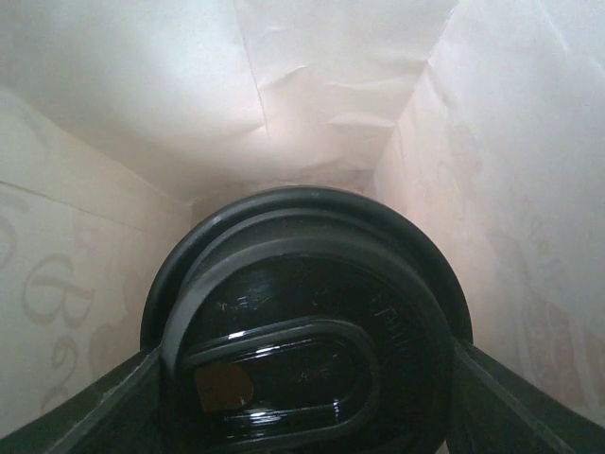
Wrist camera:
how far away is the surface at x=150, y=419 from the camera in this shot
Measure in centimetres. 8.4 centimeters
quick check: the surface at x=101, y=410 or the surface at x=281, y=432 closer to cam? the surface at x=101, y=410
Need to know the nearer one: the surface at x=515, y=428 or the surface at x=349, y=155. the surface at x=515, y=428
The surface at x=245, y=321 — depth? Measure in centimetres. 8.5 centimeters
i need the depth for the surface at x=274, y=323
Measure in centimetres. 8.5 centimeters
